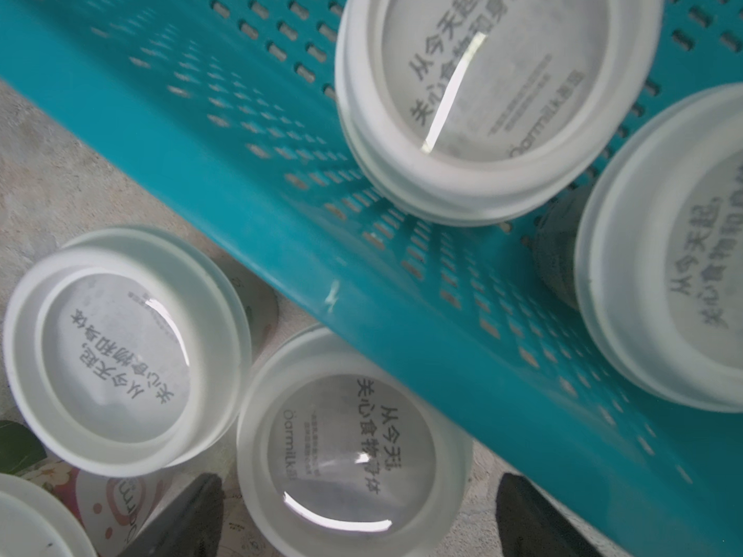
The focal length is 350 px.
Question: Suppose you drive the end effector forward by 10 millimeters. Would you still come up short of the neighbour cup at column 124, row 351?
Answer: yes

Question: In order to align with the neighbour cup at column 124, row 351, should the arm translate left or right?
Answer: left

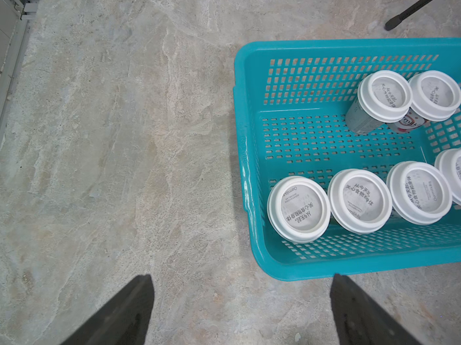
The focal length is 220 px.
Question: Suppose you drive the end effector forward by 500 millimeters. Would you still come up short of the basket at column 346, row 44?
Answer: no

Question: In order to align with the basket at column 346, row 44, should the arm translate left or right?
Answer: right

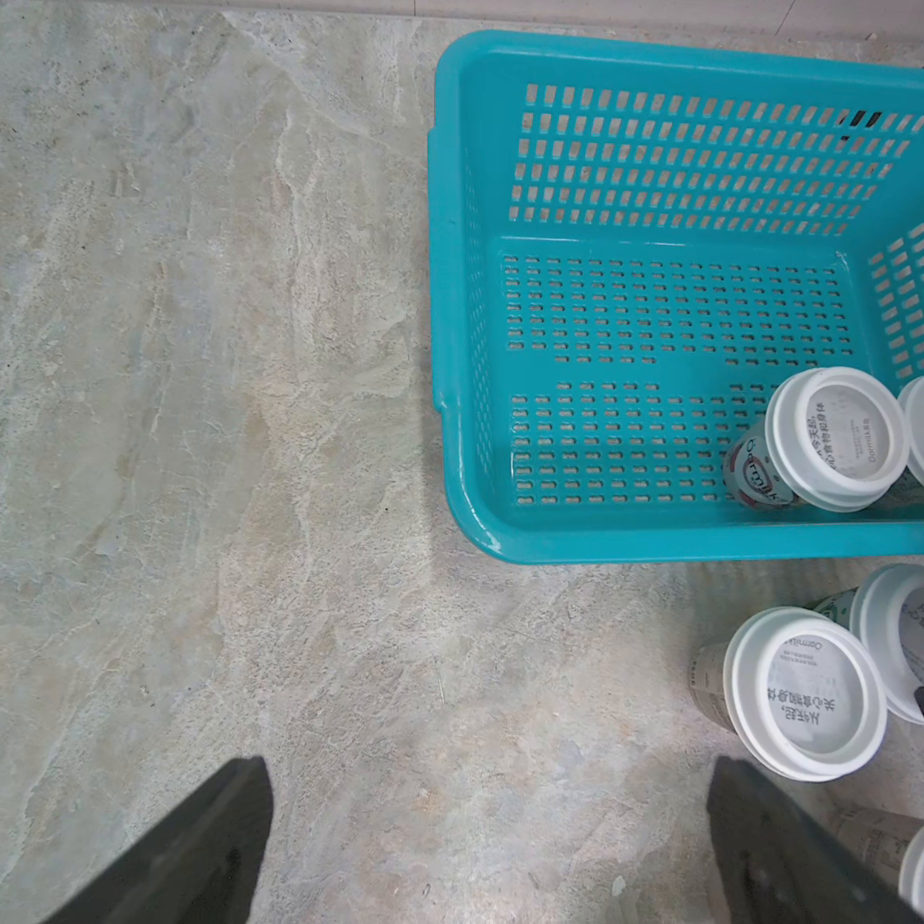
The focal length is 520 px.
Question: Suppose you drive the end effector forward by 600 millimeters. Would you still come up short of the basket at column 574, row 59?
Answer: no

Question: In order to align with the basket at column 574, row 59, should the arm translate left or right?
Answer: right

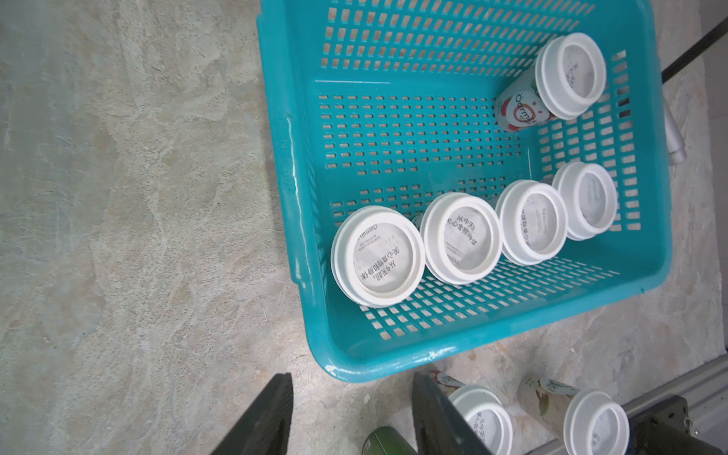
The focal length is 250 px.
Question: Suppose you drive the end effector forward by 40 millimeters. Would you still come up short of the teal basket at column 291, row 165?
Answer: yes

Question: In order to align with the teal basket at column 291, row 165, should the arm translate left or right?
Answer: left

